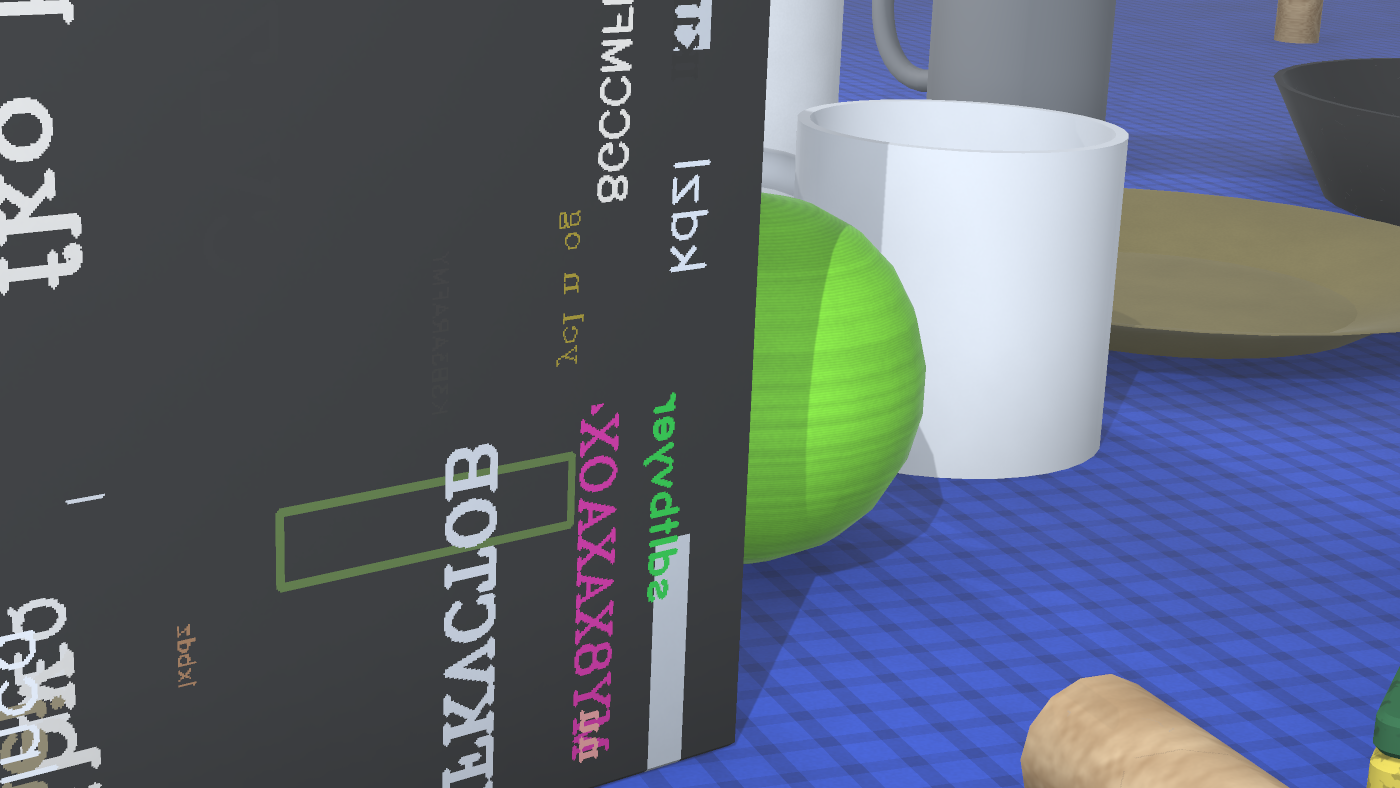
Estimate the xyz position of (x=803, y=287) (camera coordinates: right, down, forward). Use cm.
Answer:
(2.0, -2.0, 42.7)

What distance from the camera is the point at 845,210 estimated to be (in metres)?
0.518

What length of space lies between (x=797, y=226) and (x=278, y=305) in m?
0.159

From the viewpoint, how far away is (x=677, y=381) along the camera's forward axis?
13.71 inches

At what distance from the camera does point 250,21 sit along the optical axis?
0.287 meters

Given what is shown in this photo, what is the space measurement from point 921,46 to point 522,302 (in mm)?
1033

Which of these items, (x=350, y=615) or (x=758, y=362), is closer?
(x=350, y=615)

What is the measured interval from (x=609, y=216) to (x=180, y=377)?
71mm

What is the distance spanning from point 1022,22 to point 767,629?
54.7 centimetres

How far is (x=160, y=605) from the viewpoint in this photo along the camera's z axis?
0.983ft

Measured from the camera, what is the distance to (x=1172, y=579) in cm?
46.3

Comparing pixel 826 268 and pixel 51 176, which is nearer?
pixel 51 176

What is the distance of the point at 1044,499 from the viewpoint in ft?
1.674

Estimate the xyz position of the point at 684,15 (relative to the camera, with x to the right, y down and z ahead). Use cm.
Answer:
(-0.2, -5.6, 33.2)

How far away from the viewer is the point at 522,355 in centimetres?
32.8

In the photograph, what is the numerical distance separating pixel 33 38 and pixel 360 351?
64 millimetres

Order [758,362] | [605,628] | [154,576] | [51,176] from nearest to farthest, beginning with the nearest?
[51,176] → [154,576] → [605,628] → [758,362]

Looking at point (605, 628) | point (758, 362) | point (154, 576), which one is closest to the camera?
point (154, 576)

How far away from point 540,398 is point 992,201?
7.86 inches

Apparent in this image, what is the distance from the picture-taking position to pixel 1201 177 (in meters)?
0.931

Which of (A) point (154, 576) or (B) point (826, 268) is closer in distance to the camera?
(A) point (154, 576)

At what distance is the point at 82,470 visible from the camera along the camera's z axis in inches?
11.32

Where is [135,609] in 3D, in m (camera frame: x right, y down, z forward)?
(-0.075, 0.029, 0.297)
